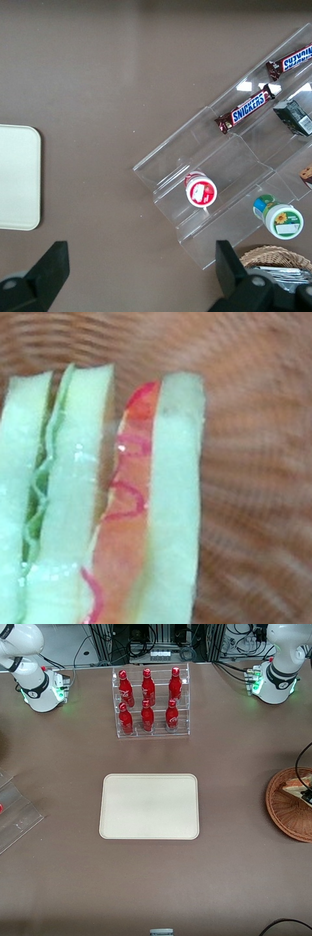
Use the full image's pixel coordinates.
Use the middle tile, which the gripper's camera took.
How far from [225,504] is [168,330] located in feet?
0.29

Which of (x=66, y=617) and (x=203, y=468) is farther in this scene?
(x=203, y=468)

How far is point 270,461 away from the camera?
11.17 inches

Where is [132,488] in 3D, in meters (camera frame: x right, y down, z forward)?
(-0.006, 0.005, 0.138)

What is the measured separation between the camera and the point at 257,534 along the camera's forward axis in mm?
291

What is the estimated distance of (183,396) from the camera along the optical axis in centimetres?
15.4

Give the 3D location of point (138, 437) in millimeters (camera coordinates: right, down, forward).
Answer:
(-4, -7, 146)

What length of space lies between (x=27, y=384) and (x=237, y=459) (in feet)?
0.50

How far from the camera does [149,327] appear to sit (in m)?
0.28

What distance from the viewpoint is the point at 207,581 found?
0.30 m

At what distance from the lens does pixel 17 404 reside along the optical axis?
15.1cm

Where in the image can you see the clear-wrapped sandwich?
[81,593]

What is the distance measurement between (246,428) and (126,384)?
61 mm

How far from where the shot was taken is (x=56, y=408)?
0.491 ft

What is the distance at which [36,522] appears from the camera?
0.13m

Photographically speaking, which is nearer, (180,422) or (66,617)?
(66,617)
